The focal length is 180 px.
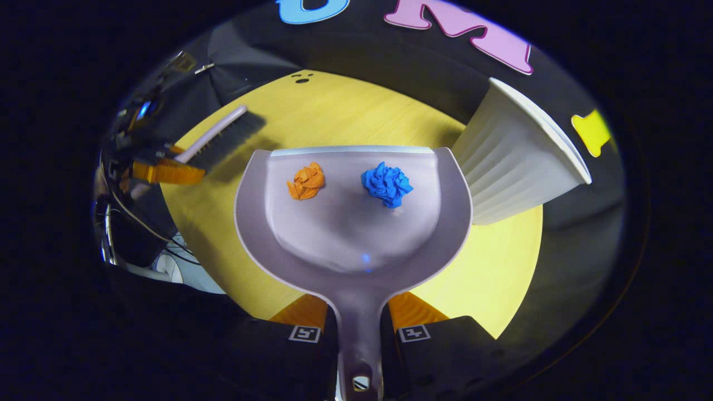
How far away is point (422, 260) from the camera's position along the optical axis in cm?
13.5

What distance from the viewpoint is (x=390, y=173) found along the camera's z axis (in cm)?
16.1

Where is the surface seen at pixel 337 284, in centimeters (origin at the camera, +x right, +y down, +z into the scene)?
(-1.5, 7.0, 12.5)

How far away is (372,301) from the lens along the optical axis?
10.4cm

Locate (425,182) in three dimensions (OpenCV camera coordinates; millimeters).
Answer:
(68, -25, 169)

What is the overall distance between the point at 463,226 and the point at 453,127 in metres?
0.342

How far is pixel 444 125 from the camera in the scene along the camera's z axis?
0.339 metres

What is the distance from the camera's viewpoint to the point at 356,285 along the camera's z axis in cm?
12.4

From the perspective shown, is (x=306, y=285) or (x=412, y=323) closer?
(x=412, y=323)

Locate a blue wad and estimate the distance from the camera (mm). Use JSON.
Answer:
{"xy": [387, 184], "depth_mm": 159}

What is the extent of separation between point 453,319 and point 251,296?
0.232m

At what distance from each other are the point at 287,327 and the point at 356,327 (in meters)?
0.041

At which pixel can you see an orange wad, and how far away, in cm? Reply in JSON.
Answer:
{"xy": [305, 181], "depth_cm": 16.5}

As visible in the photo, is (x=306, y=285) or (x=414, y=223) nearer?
(x=306, y=285)

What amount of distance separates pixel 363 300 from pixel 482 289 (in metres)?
0.218

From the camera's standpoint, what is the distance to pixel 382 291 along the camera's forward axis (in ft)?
0.377

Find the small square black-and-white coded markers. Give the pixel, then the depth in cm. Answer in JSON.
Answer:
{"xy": [304, 333], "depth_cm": 6.2}

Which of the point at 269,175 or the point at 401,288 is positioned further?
the point at 269,175

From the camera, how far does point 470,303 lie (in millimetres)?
184

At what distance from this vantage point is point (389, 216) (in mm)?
161
